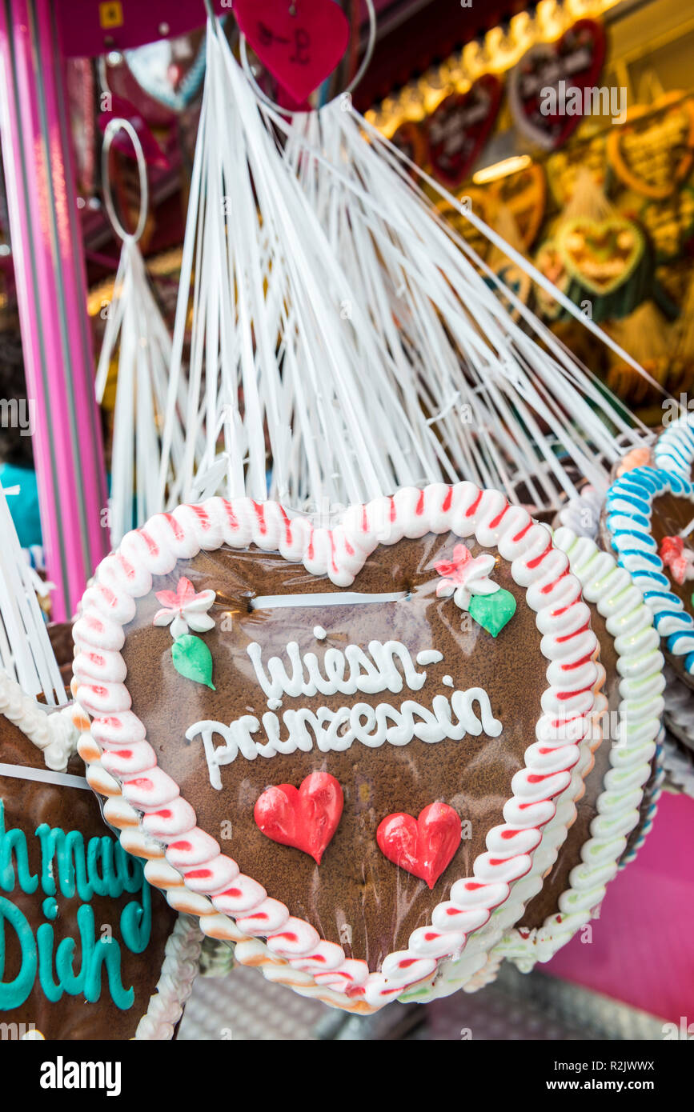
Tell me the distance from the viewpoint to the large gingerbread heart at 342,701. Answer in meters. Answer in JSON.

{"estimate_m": 0.463}

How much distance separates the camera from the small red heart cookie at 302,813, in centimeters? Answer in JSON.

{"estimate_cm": 45.4}

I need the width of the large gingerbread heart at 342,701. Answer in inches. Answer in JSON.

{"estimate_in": 7.7}

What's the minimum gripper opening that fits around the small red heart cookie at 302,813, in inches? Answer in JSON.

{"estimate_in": 1.3}

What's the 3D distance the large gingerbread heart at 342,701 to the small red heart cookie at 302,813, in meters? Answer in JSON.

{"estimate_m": 0.045}

